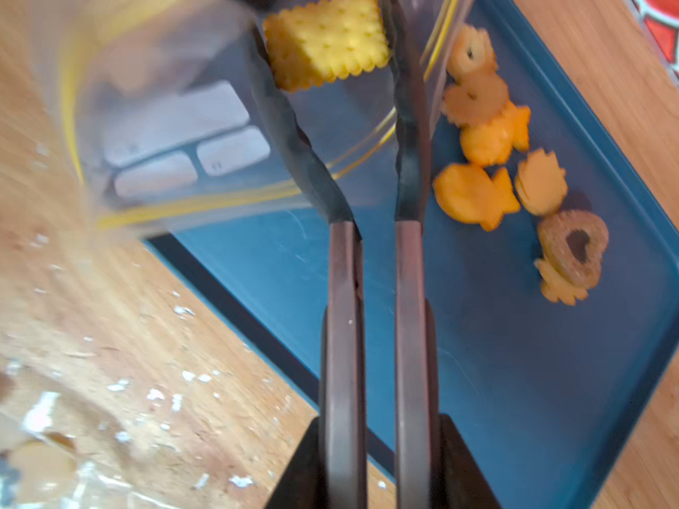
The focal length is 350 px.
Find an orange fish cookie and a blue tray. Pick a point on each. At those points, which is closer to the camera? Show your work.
Orange fish cookie: at (474, 198), depth ≈ 22.0 cm
Blue tray: at (550, 374), depth ≈ 25.1 cm
Depths: 22.0 < 25.1
Answer: orange fish cookie
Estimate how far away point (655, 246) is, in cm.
29.1
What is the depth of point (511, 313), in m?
0.244
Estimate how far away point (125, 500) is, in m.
0.177
